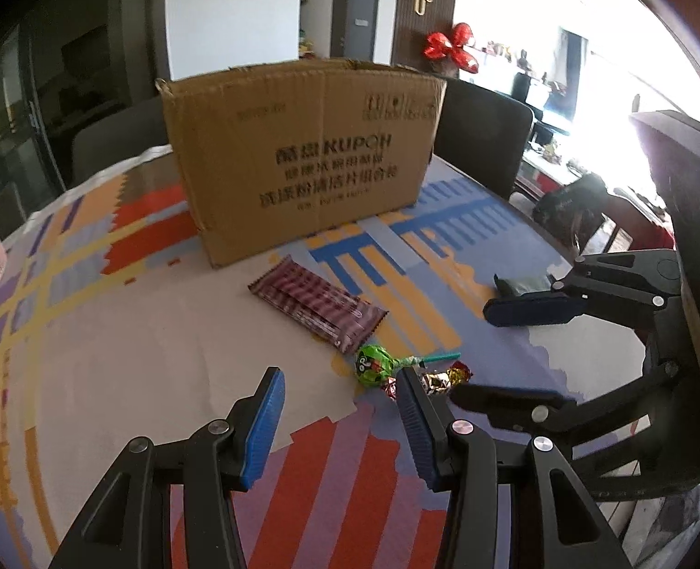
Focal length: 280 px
Query: Give an estimate of the distance between the spot at column 145, row 140 and the spot at column 499, row 122. (Unit: centimetres) Digits only.
Result: 89.5
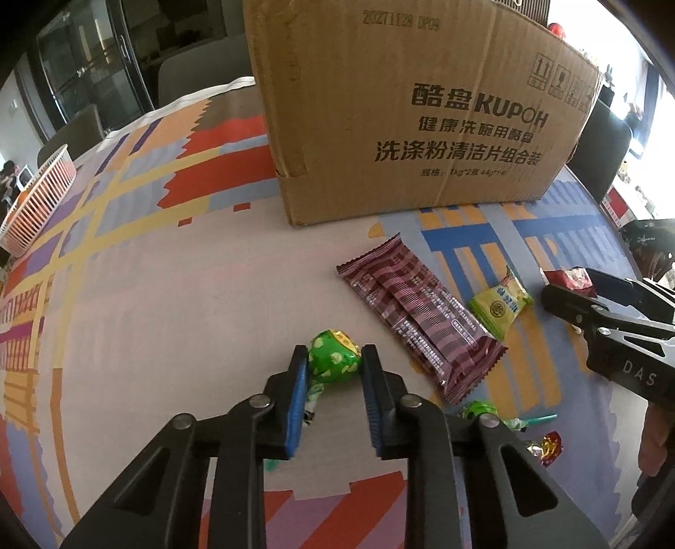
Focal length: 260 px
Query: Give an estimate of the distance between the spot at column 306, row 438 and the spot at column 341, row 313. (Unit: centimetres) Digits only.
Result: 6.7
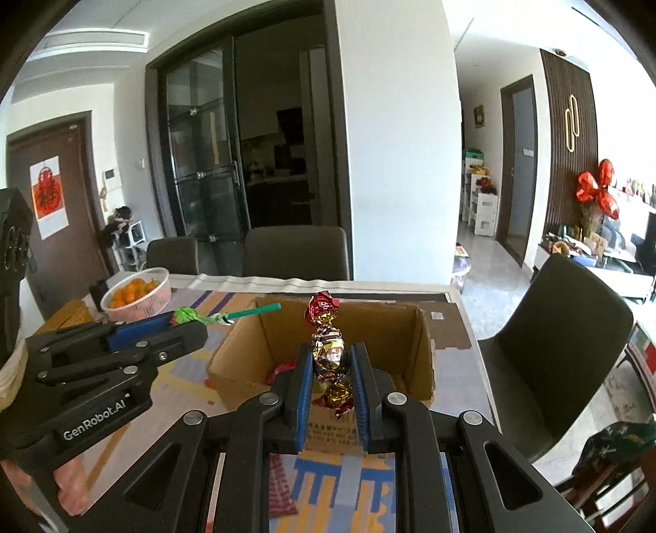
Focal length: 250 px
Query: Give an estimate of the distance between the spot at column 509, row 424 and the spot at column 528, row 236. (Unit: centimetres) Digits only.
Result: 237.2
